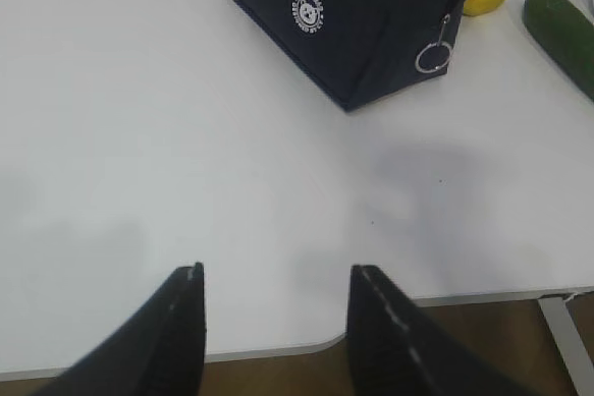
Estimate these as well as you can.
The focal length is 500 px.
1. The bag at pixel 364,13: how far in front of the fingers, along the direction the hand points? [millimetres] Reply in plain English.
The approach depth from the fingertips to the bag at pixel 364,13 is about 271 mm.
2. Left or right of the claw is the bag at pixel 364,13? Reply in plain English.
The side of the gripper that the bag at pixel 364,13 is on is the right.
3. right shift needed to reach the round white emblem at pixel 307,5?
Yes.
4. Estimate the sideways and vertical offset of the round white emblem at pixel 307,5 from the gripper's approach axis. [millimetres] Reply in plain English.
To line the gripper up with the round white emblem at pixel 307,5 in its own frame, it should move 26 mm to the right and 51 mm up.
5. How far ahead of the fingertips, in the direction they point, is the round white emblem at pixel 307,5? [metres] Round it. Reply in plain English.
The fingertips would come level with the round white emblem at pixel 307,5 after a forward move of 0.31 m.
